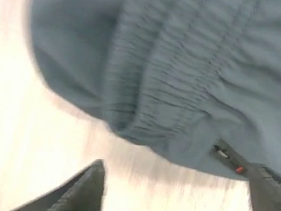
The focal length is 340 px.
### Quick one: depth of the shorts at pixel [257, 30]?
[A] 0.103 m
[B] 0.267 m
[C] 0.429 m
[D] 0.165 m
[D] 0.165 m

### If I'm looking through this camera, how far away is point [94, 14]?
[A] 0.107 m
[B] 0.209 m
[C] 0.408 m
[D] 0.796 m
[B] 0.209 m

### what is distance of point [167, 79] to the camera
[A] 0.183 m
[B] 0.098 m
[A] 0.183 m

### How far does the camera sit from point [173, 38]?
[A] 0.178 m
[B] 0.274 m
[A] 0.178 m

### Compute the norm of the vector from point [18, 106] to point [94, 14].
[A] 0.151 m
[B] 0.019 m
[C] 0.038 m
[D] 0.076 m
[A] 0.151 m

